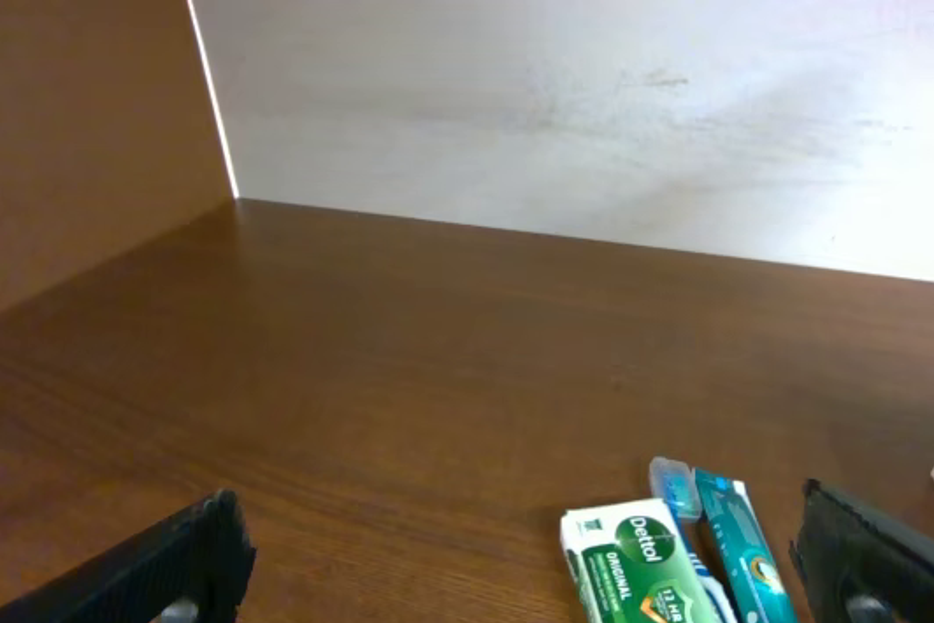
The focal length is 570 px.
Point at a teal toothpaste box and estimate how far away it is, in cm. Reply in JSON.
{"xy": [762, 599], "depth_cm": 24.8}
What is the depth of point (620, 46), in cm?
54.8
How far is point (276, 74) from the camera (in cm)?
66.9
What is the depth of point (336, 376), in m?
0.421
